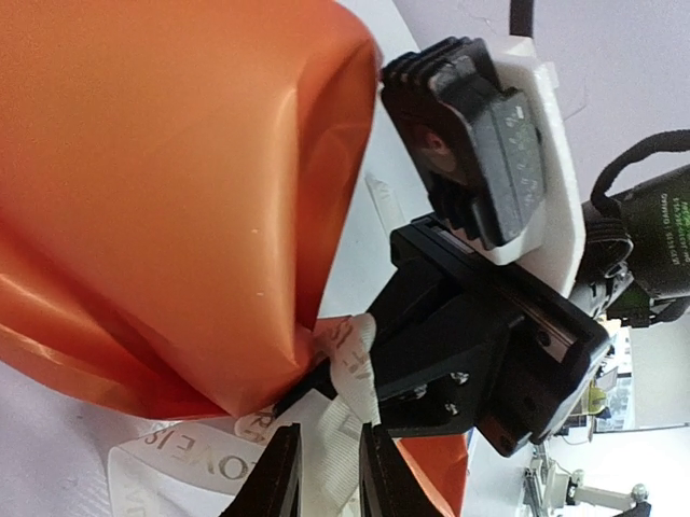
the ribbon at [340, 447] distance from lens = 96 millimetres.
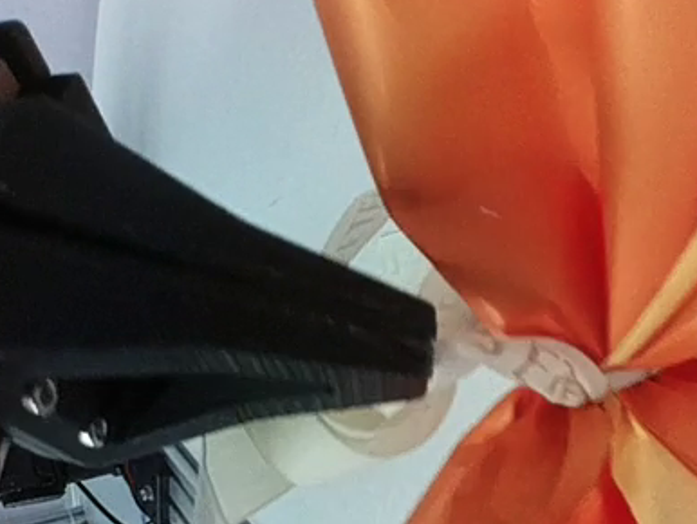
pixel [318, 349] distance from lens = 88 millimetres.
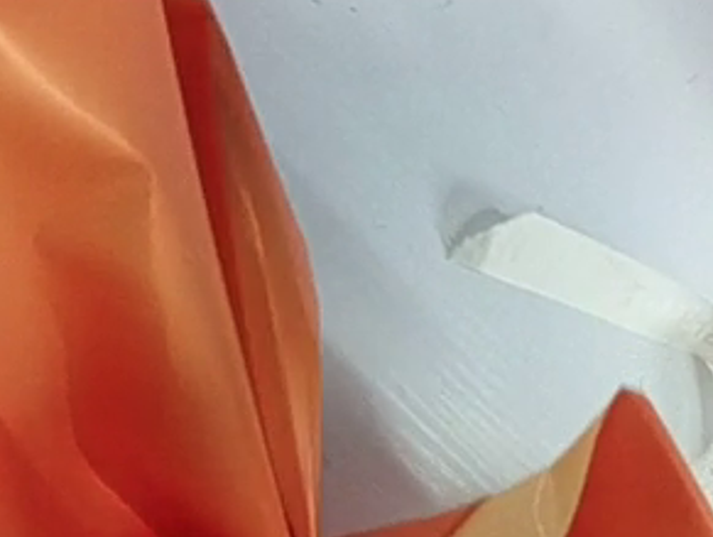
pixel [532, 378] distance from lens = 259 millimetres.
